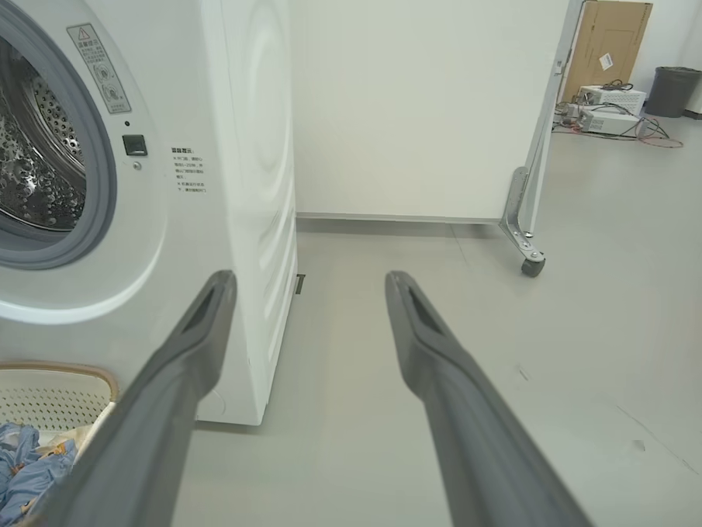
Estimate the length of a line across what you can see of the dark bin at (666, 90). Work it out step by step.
Actual size: about 21.0 cm
Edge pixels: (652, 86), (689, 96)
Size in the image = sqrt((689 - 652)^2 + (96 - 86)^2) = 38 px
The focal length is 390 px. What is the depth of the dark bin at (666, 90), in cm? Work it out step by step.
Distance = focal length * actual size / size in the image = 390 * 21.0 / 38 = 215.5 cm
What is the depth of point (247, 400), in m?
0.553
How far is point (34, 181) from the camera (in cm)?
70.6
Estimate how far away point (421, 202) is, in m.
1.041
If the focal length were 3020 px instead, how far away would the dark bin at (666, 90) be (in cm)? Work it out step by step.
Distance = focal length * actual size / size in the image = 3020 * 21.0 / 38 = 1668.9 cm
